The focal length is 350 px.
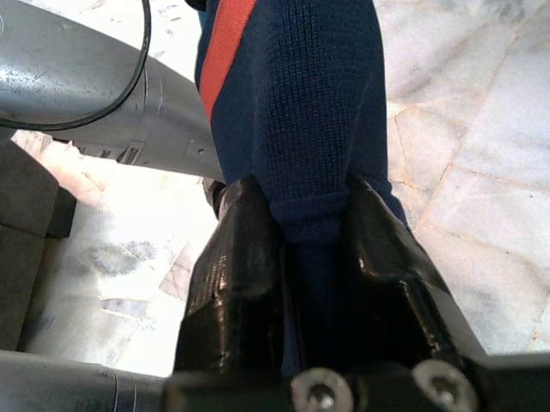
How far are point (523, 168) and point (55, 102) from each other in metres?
0.825

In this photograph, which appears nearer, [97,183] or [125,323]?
[125,323]

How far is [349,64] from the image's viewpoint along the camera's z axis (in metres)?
0.077

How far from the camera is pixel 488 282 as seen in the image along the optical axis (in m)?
0.661

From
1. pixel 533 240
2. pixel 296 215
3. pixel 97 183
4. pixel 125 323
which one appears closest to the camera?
pixel 296 215

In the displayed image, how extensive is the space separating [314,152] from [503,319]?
731 mm

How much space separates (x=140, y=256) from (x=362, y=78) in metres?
0.925

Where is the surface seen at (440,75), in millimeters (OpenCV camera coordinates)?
(402, -308, 845)

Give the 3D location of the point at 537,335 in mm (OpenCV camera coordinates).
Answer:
(463, 239, 612)

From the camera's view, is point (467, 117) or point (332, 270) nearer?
point (332, 270)

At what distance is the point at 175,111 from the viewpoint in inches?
11.17

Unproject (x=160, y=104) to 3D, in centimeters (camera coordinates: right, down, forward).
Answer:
(-9.2, -7.7, 27.4)

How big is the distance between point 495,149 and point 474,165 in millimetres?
56

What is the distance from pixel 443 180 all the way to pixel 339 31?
767 mm

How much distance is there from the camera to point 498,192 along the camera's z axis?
716 mm

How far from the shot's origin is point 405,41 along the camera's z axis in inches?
35.73

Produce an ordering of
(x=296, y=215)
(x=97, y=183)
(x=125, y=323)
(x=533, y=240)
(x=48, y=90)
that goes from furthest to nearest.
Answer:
(x=97, y=183)
(x=125, y=323)
(x=533, y=240)
(x=48, y=90)
(x=296, y=215)

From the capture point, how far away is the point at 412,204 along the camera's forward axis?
2.481 ft

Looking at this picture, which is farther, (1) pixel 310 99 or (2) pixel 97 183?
(2) pixel 97 183

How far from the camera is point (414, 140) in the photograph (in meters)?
0.810

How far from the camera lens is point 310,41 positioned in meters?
0.074

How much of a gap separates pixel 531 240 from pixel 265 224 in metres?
0.781

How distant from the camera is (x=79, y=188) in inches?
41.47
